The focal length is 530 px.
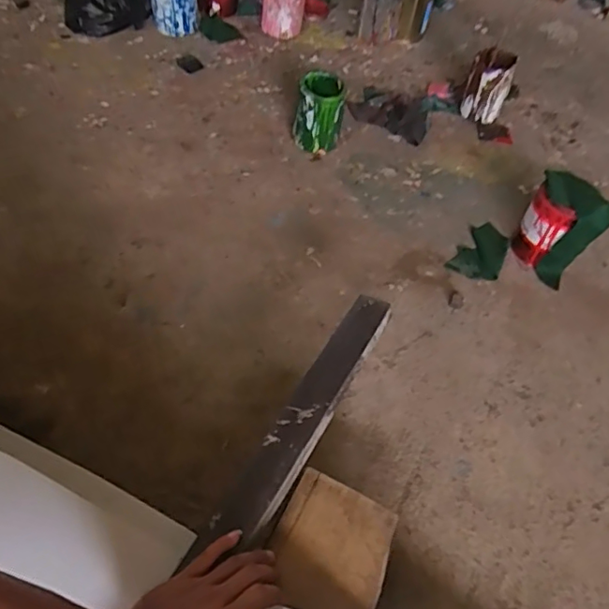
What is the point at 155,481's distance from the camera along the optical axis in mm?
705

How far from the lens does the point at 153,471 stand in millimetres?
714

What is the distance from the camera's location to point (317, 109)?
1.027 meters

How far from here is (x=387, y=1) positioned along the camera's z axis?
4.158 ft

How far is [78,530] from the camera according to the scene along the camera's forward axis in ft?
1.882

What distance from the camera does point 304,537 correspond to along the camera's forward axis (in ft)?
1.912

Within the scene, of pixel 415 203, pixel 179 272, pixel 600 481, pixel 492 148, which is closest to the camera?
pixel 600 481

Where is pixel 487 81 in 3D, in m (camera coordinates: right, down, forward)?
(0.388, -0.474, 1.125)

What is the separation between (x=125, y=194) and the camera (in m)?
0.989

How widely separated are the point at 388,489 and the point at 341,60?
1.032 m

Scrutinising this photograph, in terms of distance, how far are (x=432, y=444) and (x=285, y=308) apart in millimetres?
316

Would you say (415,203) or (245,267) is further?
(415,203)

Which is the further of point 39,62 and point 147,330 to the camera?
point 39,62

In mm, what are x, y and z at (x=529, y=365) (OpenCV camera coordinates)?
(363, 99, 856)

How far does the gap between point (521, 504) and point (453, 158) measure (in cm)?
71.6

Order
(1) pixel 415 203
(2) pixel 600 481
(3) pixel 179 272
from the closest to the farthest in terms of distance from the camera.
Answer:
(2) pixel 600 481, (3) pixel 179 272, (1) pixel 415 203

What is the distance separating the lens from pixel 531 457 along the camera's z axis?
0.765 metres

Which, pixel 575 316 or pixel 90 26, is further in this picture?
pixel 90 26

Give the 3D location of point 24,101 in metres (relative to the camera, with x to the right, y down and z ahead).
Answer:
(-0.577, -0.419, 1.096)

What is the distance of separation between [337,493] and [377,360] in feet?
0.895

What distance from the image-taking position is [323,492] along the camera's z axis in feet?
2.007

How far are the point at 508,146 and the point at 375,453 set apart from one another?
781mm

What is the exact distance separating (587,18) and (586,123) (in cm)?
50.6
